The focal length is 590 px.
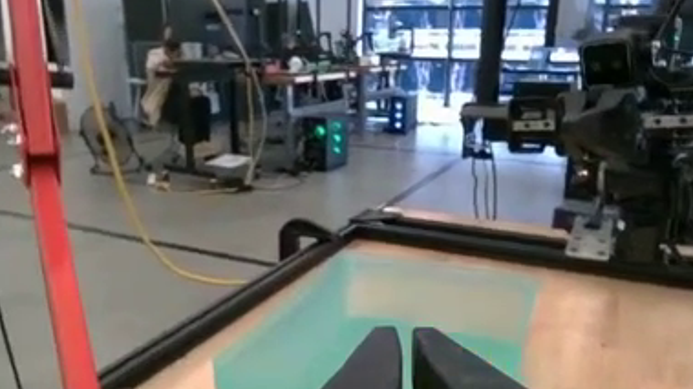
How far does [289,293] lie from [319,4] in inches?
196.00

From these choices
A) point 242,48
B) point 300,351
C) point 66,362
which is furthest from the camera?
point 242,48

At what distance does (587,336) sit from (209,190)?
3.849 m

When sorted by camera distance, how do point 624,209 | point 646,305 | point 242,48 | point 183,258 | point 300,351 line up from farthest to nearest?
point 242,48
point 183,258
point 624,209
point 646,305
point 300,351

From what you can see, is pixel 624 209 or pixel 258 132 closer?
pixel 624 209

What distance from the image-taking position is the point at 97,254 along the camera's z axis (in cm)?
296.7

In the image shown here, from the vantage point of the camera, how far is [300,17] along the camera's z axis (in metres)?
4.947

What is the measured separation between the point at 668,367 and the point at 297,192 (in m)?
3.698

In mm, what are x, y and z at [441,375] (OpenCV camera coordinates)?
(14, 26, 83)

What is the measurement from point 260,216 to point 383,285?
10.247 ft

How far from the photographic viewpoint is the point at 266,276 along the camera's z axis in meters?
0.639

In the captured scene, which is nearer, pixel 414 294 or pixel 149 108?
pixel 414 294

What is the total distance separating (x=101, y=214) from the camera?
364.3 centimetres

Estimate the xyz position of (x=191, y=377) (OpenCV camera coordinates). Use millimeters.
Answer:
(-125, 147, 464)

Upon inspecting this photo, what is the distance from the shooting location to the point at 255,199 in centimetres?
398.2

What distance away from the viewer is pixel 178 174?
4.558m

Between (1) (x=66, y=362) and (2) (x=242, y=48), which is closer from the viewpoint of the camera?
(1) (x=66, y=362)

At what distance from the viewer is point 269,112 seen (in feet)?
14.864

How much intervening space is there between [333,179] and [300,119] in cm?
54.3

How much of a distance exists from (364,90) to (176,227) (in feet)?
7.995

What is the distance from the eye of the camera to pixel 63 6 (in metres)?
0.265

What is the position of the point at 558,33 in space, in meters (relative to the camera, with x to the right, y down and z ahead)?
(0.418, -0.315, 1.189)

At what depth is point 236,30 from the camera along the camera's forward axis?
14.198 feet
